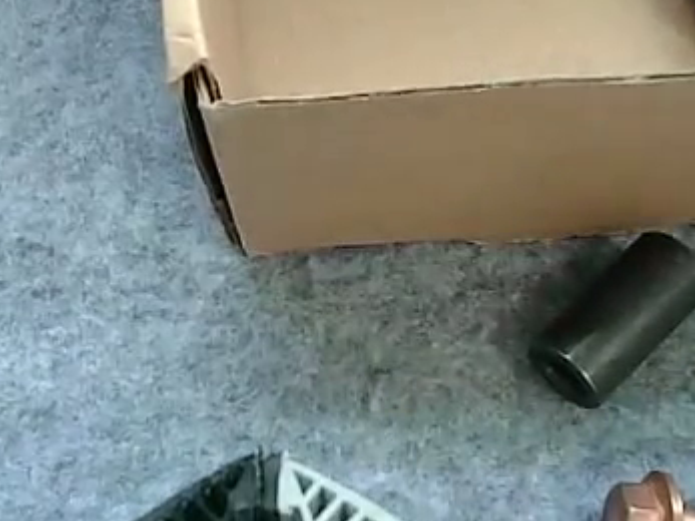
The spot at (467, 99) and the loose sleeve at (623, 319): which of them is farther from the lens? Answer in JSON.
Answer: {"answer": "loose sleeve at (623, 319)"}
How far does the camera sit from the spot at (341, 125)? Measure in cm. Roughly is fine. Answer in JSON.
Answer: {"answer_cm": 14}
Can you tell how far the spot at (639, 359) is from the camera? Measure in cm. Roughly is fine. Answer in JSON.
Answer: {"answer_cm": 17}
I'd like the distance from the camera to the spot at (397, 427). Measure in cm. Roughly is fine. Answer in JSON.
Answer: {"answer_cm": 18}
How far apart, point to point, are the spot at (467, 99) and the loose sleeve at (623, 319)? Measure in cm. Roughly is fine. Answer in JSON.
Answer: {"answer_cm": 6}
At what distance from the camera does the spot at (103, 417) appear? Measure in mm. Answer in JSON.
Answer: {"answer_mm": 179}
